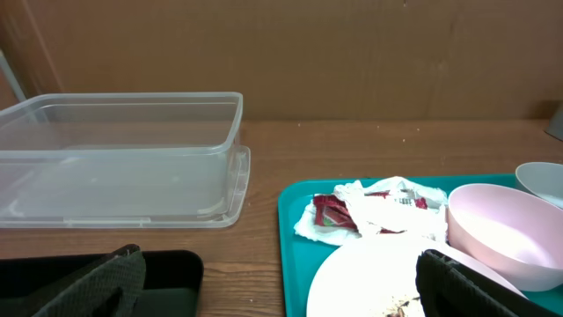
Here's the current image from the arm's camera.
The teal tray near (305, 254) within 15cm of the fingers' ends? (yes/no) -> No.
Tell the distance of the fingers tips to the bowl near (505, 224). Tell me briefly. -> Around 34.3cm, I'd say.
